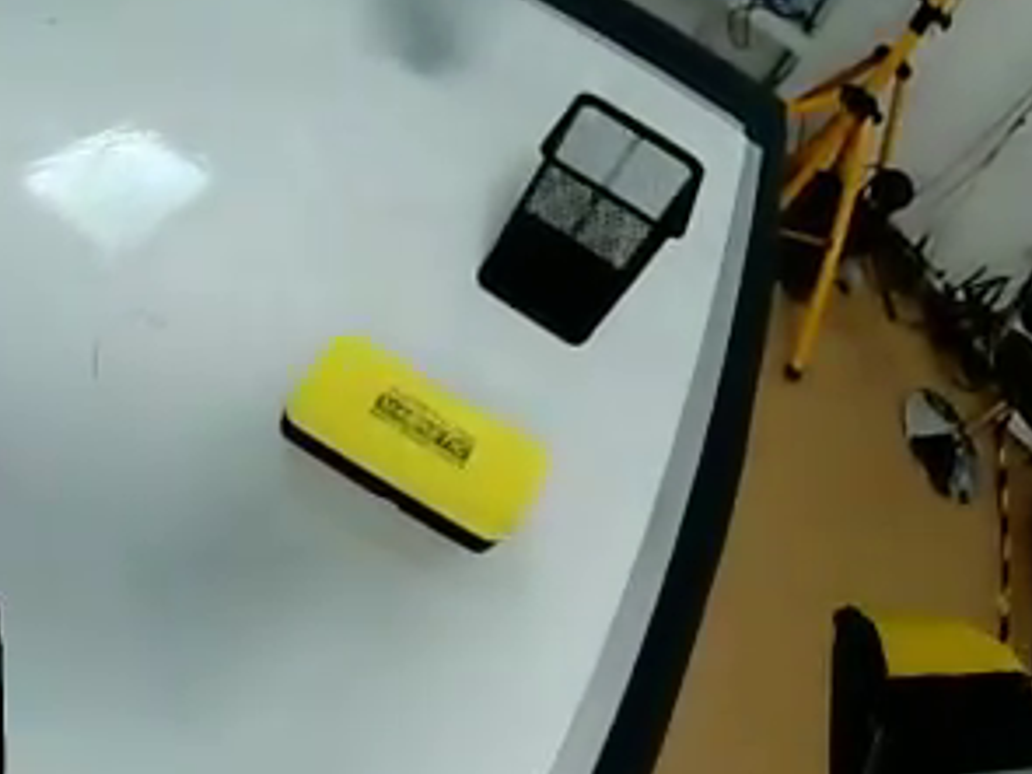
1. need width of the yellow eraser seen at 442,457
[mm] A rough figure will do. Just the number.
52
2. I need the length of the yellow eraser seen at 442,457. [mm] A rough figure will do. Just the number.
107
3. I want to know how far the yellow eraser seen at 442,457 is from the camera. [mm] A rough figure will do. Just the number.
298
